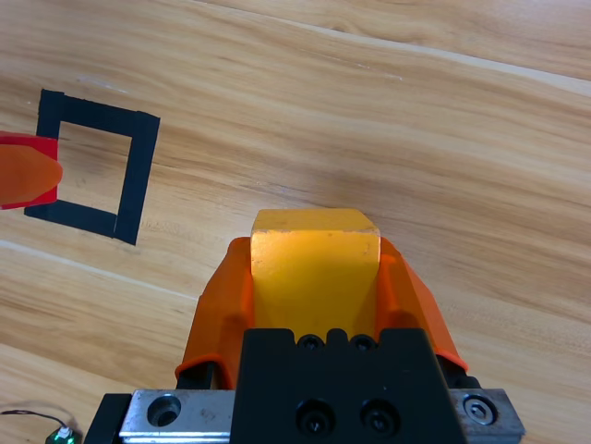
Operator: how far is it the point at (412, 331) to the tape rectangle located at (135, 177)
In centimetres, please. Round it.
Robot: 26 cm
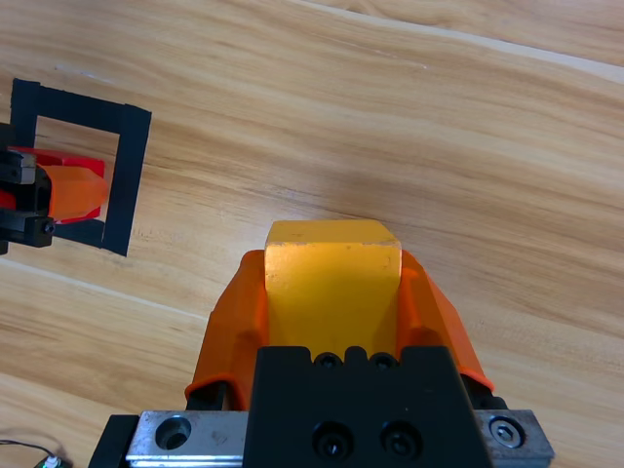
Operator: how far is it the point at (200, 284) to the point at (370, 290)
In centimetres, please. Round it.
Robot: 18 cm
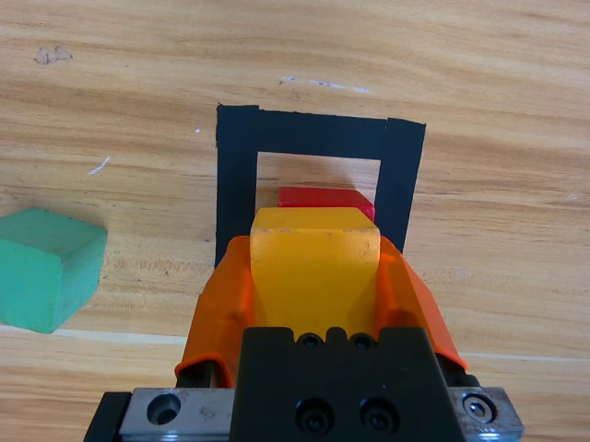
Operator: how far is it the rectangular block located at (315, 267) to the point at (524, 150)
In centimetres, please. Round it.
Robot: 14 cm
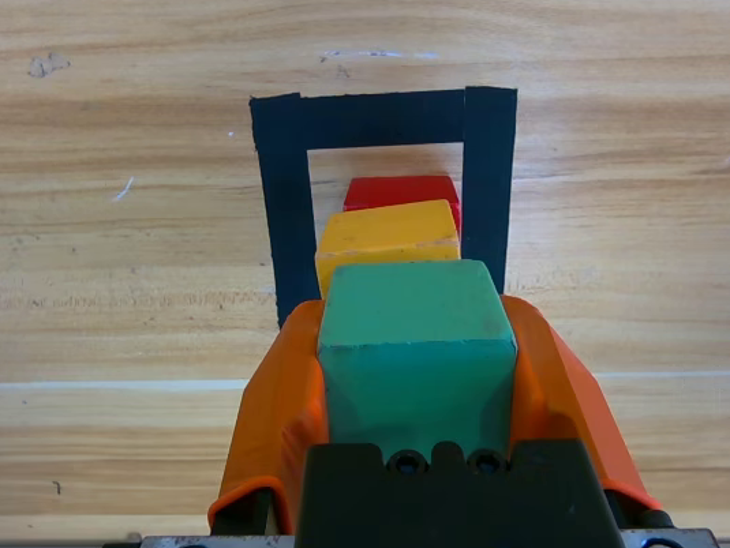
Operator: how far is it the red cube located at (403, 190) to the green cube located at (416, 353)
In centimetres, please. Round it.
Robot: 11 cm
